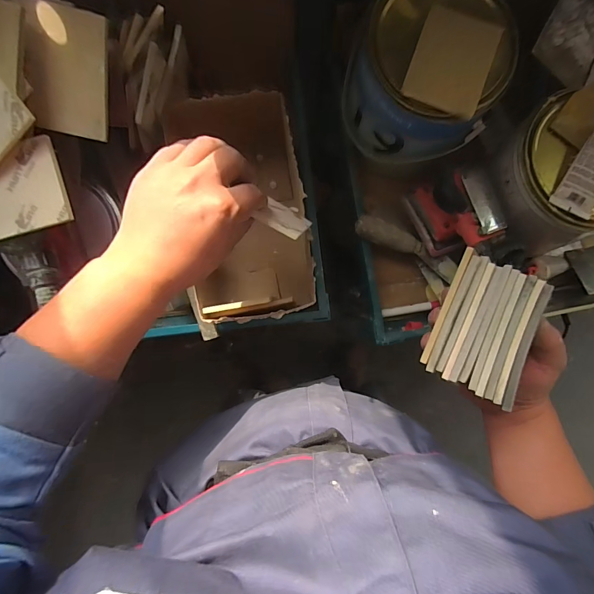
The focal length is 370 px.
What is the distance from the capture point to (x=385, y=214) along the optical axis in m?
0.521

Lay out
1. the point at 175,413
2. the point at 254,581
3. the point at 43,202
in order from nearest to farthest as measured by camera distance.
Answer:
the point at 254,581 < the point at 43,202 < the point at 175,413

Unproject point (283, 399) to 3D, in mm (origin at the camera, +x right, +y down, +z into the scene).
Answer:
(-11, 106, 373)

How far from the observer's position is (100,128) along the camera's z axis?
375 mm

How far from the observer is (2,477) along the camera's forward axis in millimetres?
240

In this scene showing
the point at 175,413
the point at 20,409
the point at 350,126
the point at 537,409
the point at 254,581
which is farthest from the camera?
the point at 175,413

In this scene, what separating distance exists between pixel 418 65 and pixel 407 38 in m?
0.030

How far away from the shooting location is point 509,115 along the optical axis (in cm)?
52.8

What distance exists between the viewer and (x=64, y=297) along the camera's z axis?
0.270 metres

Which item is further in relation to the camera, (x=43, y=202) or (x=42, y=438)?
(x=43, y=202)

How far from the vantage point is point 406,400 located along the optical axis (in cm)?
118.9

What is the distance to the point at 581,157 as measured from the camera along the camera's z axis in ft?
1.240

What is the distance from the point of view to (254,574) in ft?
0.664

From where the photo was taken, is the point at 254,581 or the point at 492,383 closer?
the point at 254,581

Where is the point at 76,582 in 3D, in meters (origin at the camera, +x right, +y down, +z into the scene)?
(-0.097, 0.129, 0.167)

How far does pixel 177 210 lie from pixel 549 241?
0.481 meters

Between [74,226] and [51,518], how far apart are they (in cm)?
74.0

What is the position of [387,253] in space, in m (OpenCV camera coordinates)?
(0.132, -0.059, 0.523)

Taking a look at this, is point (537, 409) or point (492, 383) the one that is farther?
point (537, 409)

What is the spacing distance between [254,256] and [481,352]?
12.90 inches

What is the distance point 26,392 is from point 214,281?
0.906 ft

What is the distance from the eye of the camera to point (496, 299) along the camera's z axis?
10.97 inches

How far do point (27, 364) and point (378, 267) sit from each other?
41.1cm
